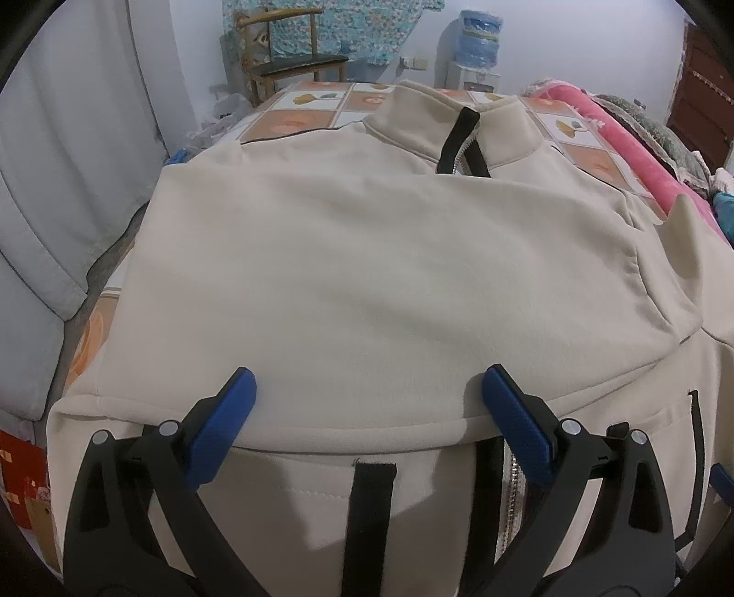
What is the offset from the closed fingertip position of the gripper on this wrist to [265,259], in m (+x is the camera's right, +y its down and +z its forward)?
(-0.054, -0.052, 0.010)

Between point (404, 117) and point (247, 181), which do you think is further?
point (404, 117)

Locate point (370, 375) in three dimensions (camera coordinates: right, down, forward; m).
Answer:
(0.001, 0.032, 0.107)

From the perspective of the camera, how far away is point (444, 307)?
0.121 m

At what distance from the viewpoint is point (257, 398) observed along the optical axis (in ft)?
0.346

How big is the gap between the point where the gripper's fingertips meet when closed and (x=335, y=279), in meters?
0.044

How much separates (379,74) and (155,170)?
1446 mm

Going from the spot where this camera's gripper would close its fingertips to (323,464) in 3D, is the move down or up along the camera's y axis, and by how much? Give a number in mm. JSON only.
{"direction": "down", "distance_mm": 32}

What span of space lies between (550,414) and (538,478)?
22 mm

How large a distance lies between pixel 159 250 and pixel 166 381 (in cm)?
8.1

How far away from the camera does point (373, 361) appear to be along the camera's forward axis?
10.9 centimetres

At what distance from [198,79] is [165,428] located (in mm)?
1775

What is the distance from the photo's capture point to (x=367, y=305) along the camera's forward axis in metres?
0.121

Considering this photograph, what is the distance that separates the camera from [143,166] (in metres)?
0.979

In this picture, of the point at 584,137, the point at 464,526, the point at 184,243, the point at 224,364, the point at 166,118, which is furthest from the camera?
the point at 166,118

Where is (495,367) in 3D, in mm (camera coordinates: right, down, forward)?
(50, 29, 101)

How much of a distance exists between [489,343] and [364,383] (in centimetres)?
5.6

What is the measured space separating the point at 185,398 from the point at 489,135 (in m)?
0.276

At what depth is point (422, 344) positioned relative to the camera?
4.47 inches

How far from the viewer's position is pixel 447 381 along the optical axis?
10.5 centimetres

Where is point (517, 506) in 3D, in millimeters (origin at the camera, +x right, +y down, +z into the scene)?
(62, 88, 81)

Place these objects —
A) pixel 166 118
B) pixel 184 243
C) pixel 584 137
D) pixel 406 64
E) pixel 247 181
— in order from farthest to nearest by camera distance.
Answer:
pixel 406 64 → pixel 166 118 → pixel 584 137 → pixel 247 181 → pixel 184 243

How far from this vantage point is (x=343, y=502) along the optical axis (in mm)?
87

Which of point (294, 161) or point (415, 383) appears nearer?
point (415, 383)

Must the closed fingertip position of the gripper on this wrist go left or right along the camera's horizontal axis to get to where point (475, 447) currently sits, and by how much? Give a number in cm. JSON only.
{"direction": "right", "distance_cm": 4.4}

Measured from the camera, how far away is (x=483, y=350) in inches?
4.38

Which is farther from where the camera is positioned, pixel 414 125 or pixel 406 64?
pixel 406 64
